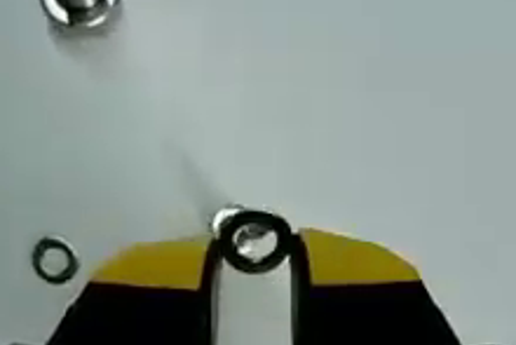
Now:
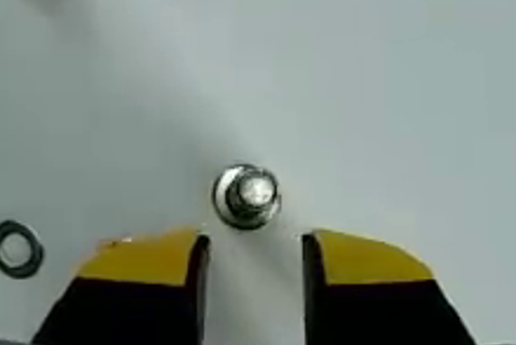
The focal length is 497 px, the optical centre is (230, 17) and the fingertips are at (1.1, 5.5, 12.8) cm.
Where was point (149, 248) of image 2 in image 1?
[165, 253]
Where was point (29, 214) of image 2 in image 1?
[65, 232]
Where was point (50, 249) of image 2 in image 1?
[83, 261]
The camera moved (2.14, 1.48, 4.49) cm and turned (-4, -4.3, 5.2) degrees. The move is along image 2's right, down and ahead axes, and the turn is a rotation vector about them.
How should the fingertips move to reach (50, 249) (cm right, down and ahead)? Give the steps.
Same point in image 1: (83, 261)
Lens distortion: large, but it has little effect on this depth
With the camera's turn undone = (83, 261) rotated by (4, 4.3, -5.2) degrees = (147, 226)
Parallax in x = 147 - 50 = 97 px
Pixels from centre = 147 - 230 = -83 px
Depth = (focal length * move right - pixels from centre * move ahead) / parallax = (497 * 2.14 - (-83) * 4.49) / 97 = (1063.58 - (-372.67)) / 97 = 1436.25 / 97 = 14.8 cm
Right of the camera ≈ -6.1 cm
Down from the camera ≈ 8.0 cm
From the fingertips = (right, down, depth) - fingertips = (-6.1, 8.0, 14.8) - (1.1, 5.5, 12.8) = (-7.2, 2.5, 2.0) cm
Between the fingers? no
